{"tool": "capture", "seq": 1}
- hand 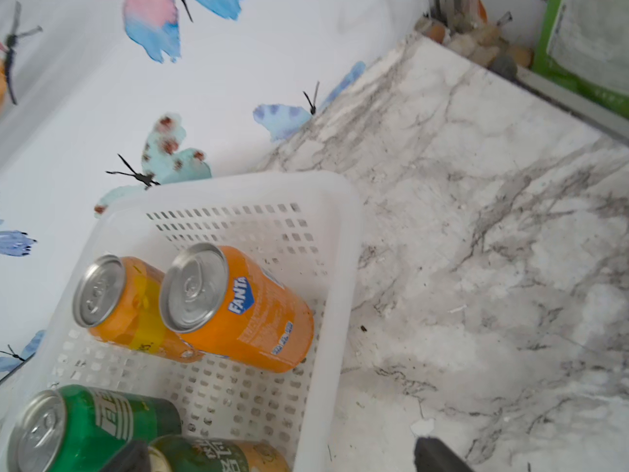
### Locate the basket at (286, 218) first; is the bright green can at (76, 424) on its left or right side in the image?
Left.

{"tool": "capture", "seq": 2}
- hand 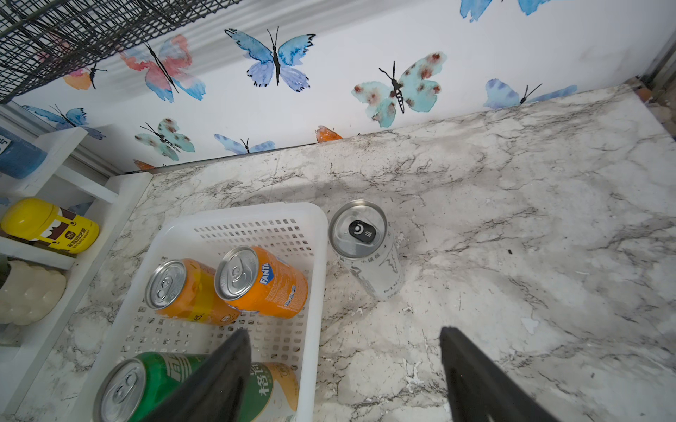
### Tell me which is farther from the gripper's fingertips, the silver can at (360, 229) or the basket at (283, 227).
The basket.

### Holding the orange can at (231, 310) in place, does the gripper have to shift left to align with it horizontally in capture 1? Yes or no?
Yes.

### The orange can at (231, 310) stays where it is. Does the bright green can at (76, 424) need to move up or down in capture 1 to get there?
Up.

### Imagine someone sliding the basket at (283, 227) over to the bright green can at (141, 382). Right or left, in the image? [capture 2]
Left.

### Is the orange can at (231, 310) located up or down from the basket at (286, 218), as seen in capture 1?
Down.

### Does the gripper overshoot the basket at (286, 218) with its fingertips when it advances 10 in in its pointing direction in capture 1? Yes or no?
Yes.

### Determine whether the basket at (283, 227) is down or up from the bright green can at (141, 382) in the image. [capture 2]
Up.

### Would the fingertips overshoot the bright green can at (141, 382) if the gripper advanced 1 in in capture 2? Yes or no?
No.

